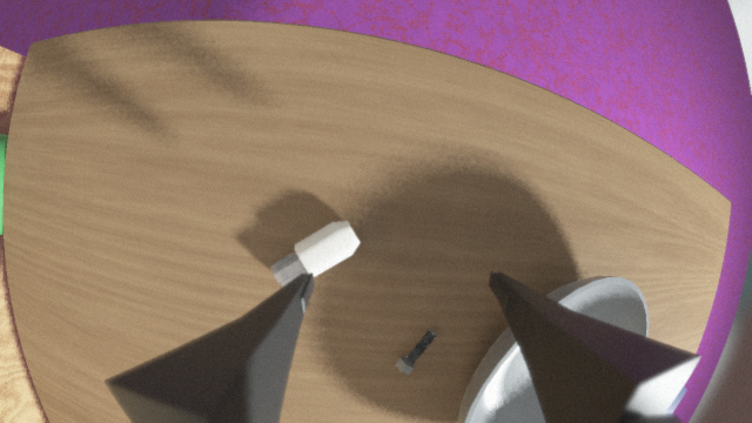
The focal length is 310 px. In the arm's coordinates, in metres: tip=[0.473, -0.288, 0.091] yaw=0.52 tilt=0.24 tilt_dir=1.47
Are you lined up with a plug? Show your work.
Plug: pixel (317, 252)
Where the gripper would land: (381, 251)
Error right in the picture: about -0.032 m
Error up in the picture: about 0.003 m
Picture right, in the arm's axes = (cos(yaw), sin(yaw)) = (cos(0.52), sin(0.52)) = (0.868, 0.497)
Picture up, in the arm's axes = (-sin(yaw), cos(yaw)) = (-0.497, 0.868)
Move = error right * picture right + error up * picture up = -0.032 * (0.868, 0.497) + 0.003 * (-0.497, 0.868) = (-0.029, -0.013) m
Target = tip + move = (0.473, -0.288) + (-0.029, -0.013) = (0.444, -0.301) m
Distance to move = sqrt((-0.029)^2 + (-0.013)^2) = 0.032 m
Lined up (within 0.02 m)? 0.032 >= 0.02, so no
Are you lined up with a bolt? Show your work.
Bolt: pixel (415, 353)
Where the gripper would land: (381, 251)
Error right in the picture: about 0.017 m
Error up in the picture: about -0.056 m
Picture right, in the arm's axes = (cos(yaw), sin(yaw)) = (cos(0.52), sin(0.52)) = (0.868, 0.497)
Picture up, in the arm's axes = (-sin(yaw), cos(yaw)) = (-0.497, 0.868)
Move = error right * picture right + error up * picture up = 0.017 * (0.868, 0.497) + (-0.056) * (-0.497, 0.868) = (0.043, -0.040) m
Target = tip + move = (0.473, -0.288) + (0.043, -0.040) = (0.516, -0.328) m
Distance to move = sqrt(0.043^2 + (-0.040)^2) = 0.059 m
Lined up (within 0.02 m)? 0.059 >= 0.02, so no
